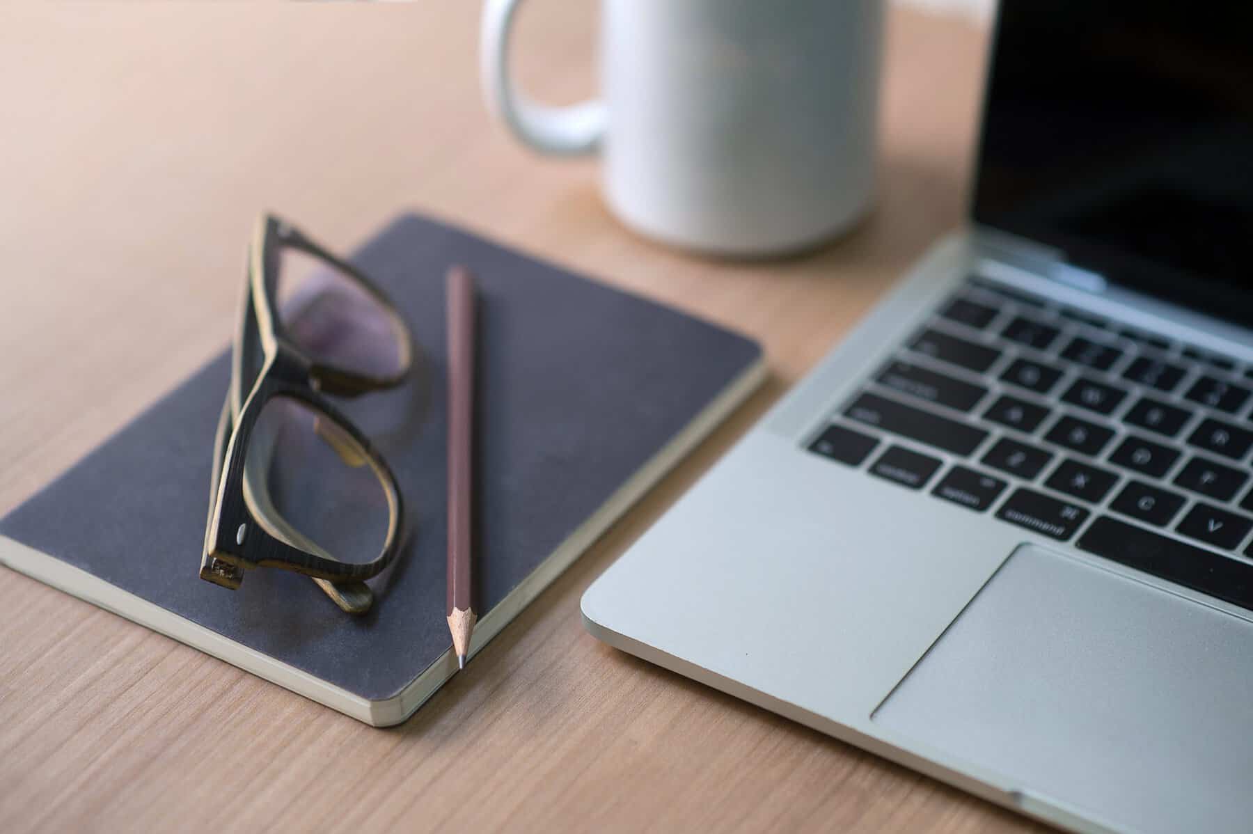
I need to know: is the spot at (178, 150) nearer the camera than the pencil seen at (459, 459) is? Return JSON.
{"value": false}
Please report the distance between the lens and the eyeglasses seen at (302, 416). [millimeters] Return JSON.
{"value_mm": 557}
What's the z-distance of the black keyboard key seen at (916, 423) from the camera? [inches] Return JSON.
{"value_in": 22.4}
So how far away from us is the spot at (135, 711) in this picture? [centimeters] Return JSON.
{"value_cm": 50.6}
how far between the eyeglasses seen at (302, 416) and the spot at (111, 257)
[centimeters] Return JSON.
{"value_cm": 13.6}
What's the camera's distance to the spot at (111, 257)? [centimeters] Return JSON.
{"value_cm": 65.8}
